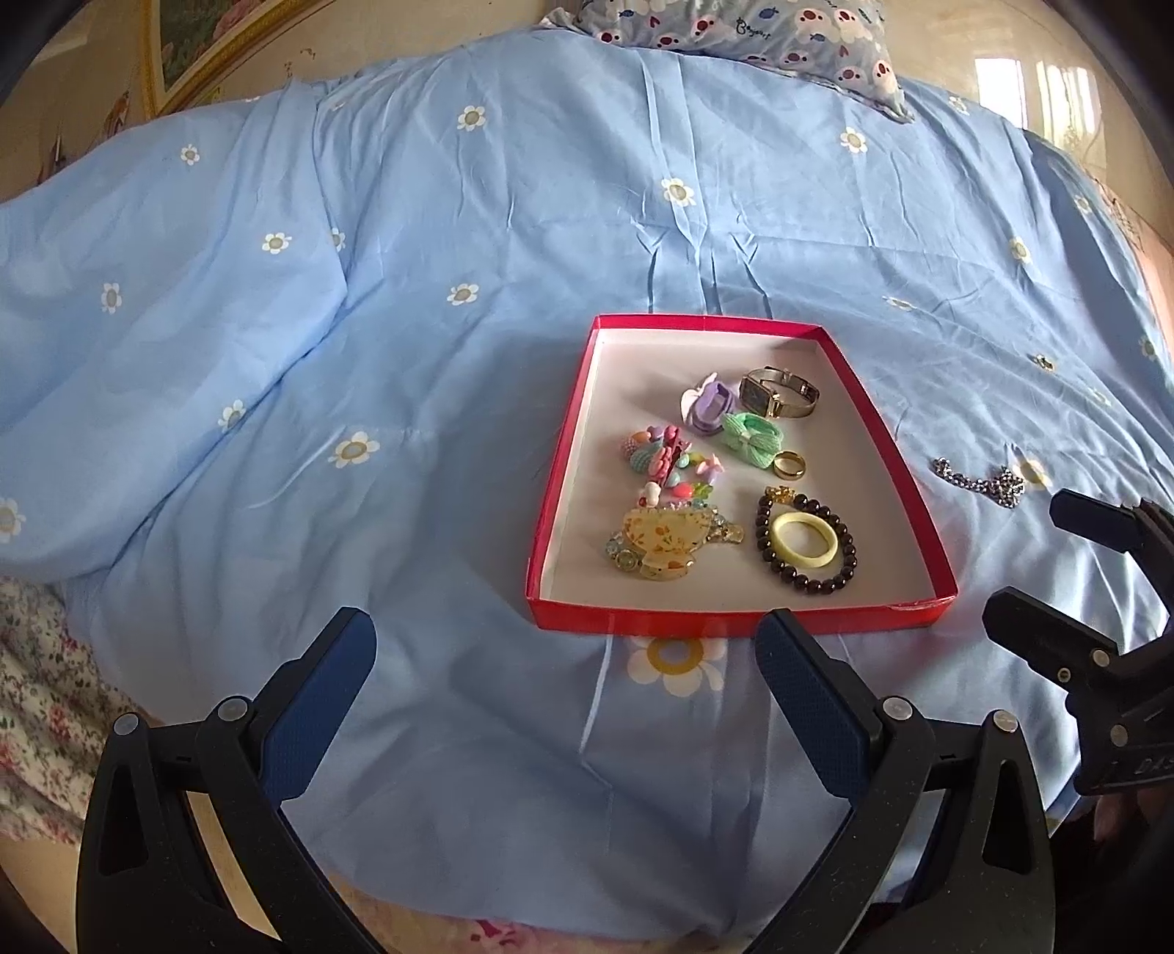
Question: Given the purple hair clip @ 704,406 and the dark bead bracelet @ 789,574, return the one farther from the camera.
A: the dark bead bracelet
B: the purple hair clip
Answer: B: the purple hair clip

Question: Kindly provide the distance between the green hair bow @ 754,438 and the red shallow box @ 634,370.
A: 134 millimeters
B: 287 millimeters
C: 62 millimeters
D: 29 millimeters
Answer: A: 134 millimeters

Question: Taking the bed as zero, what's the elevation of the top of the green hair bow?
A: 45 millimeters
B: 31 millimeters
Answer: B: 31 millimeters

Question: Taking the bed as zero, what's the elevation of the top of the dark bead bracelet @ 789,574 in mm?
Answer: 20 millimeters

